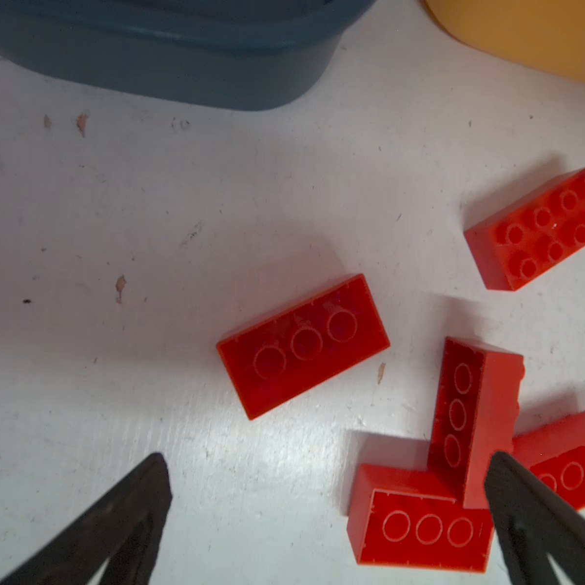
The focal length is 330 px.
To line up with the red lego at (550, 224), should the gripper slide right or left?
Right.

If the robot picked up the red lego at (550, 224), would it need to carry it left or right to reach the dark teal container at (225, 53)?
Left.

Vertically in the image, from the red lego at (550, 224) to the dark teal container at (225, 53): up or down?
Up.

